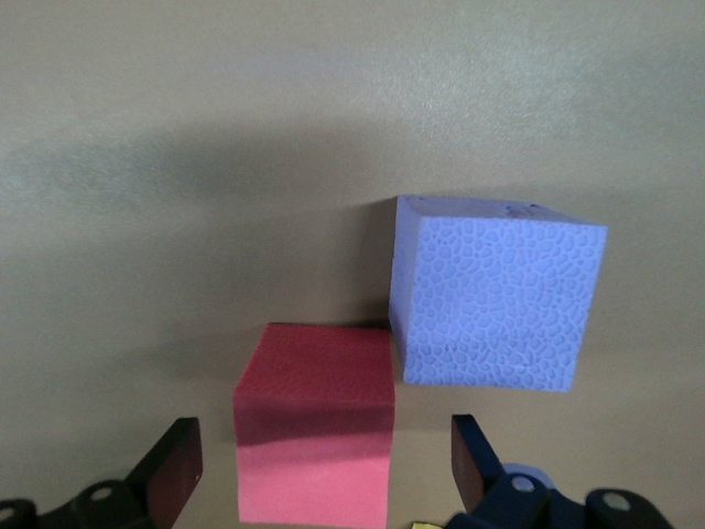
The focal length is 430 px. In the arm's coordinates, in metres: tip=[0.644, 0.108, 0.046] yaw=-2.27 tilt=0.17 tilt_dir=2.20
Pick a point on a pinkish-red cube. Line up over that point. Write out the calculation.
Pinkish-red cube: at (316, 435)
Spot straight below the gripper: (327, 421)
Error right in the picture: about -0.003 m
Error up in the picture: about 0.002 m
Picture right, in the arm's axes = (cos(yaw), sin(yaw)) = (cos(-2.27), sin(-2.27)) = (-0.644, -0.765)
Picture up, in the arm's axes = (-sin(yaw), cos(yaw)) = (0.765, -0.644)
Move = error right * picture right + error up * picture up = -0.003 * (-0.644, -0.765) + 0.002 * (0.765, -0.644) = (0.003, 0.001) m
Target = tip + move = (0.644, 0.108) + (0.003, 0.001) = (0.647, 0.109) m
Distance to move = sqrt(0.003^2 + 0.001^2) = 0.003 m
Lined up already (within 0.02 m)? 0.003 < 0.02, so yes
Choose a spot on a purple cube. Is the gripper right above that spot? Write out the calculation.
Purple cube: at (496, 293)
Spot straight below the gripper: (327, 421)
Error right in the picture: about 0.057 m
Error up in the picture: about 0.055 m
Picture right, in the arm's axes = (cos(yaw), sin(yaw)) = (cos(-2.27), sin(-2.27)) = (-0.644, -0.765)
Picture up, in the arm's axes = (-sin(yaw), cos(yaw)) = (0.765, -0.644)
Move = error right * picture right + error up * picture up = 0.057 * (-0.644, -0.765) + 0.055 * (0.765, -0.644) = (0.005, -0.079) m
Target = tip + move = (0.644, 0.108) + (0.005, -0.079) = (0.649, 0.029) m
Distance to move = sqrt(0.005^2 + (-0.079)^2) = 0.079 m
Lined up (within 0.02 m)? 0.079 >= 0.02, so no
